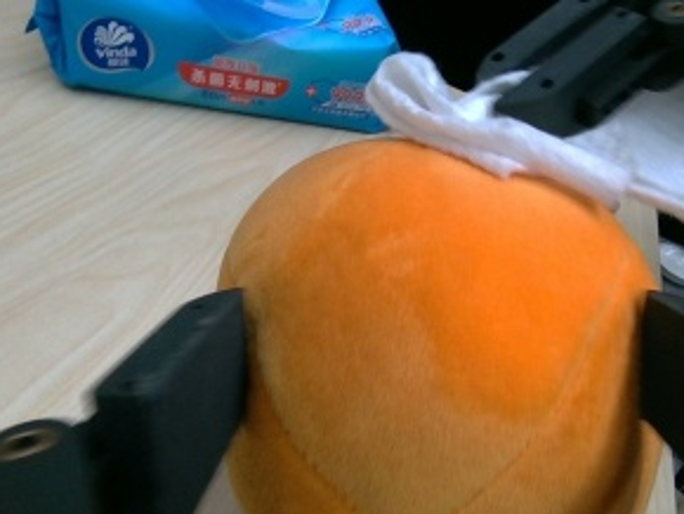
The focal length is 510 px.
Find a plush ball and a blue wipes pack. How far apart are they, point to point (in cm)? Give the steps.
Plush ball: at (446, 442), depth ≈ 8.9 cm
Blue wipes pack: at (262, 57), depth ≈ 28.4 cm
Difference across the image ≈ 17.4 cm
Depth difference = 28.4 - 8.9 = 19.5 cm
Total distance = √(difference across the image² + depth difference²) = √(17.4² + 19.5²) = 26.1 cm
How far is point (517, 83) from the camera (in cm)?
11.1
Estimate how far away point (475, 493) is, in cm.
8.2
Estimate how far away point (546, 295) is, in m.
0.098
